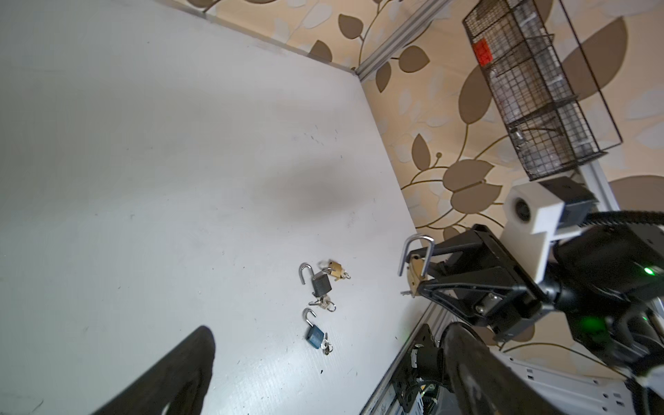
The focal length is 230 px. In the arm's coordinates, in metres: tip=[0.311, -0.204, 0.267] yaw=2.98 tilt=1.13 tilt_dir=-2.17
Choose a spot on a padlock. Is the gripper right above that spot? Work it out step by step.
Padlock: at (314, 334)
Spot straight below the gripper: (176, 342)
Gap right in the image ≈ 0.191 m
Gap up in the image ≈ 0.007 m
Image right, in the arm's axes = (cos(yaw), sin(yaw)) = (cos(2.98), sin(2.98)) = (-0.987, 0.161)
Image up, in the arm's axes = (-sin(yaw), cos(yaw)) = (-0.161, -0.987)
Move = gap right × image right + gap up × image up = 0.191 × (-0.987, 0.161) + 0.007 × (-0.161, -0.987) = (-0.190, 0.024) m
New position = tip + move = (0.311, -0.204) + (-0.190, 0.024) = (0.121, -0.180) m
Distance to move = √((-0.190)² + 0.024²) = 0.192 m
Lined up (within 0.02 m)? 0.192 ≥ 0.02, so no
